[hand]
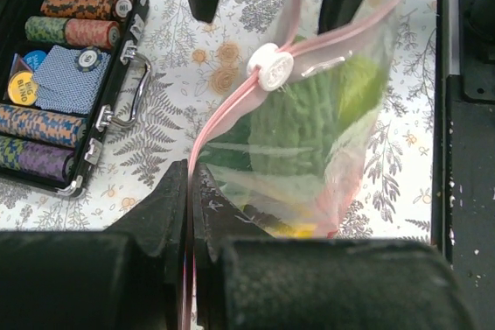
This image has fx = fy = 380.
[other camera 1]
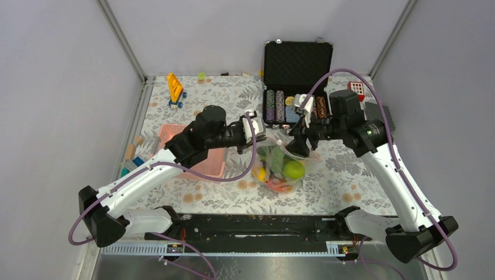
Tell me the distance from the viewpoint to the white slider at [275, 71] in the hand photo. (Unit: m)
I'd estimate 0.135 meters.
